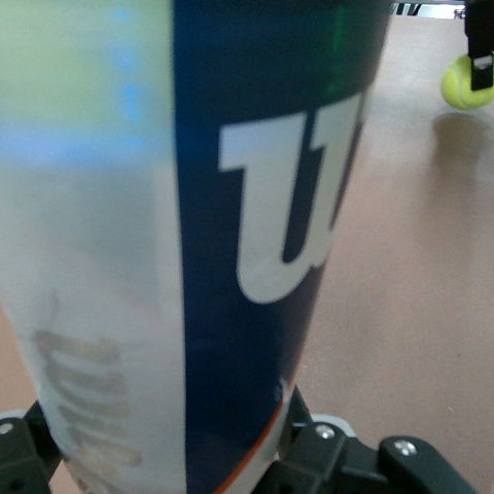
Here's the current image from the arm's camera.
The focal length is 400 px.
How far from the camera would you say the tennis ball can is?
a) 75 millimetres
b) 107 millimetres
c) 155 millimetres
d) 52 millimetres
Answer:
d)
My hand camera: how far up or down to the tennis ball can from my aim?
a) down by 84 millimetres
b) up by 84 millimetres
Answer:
b)
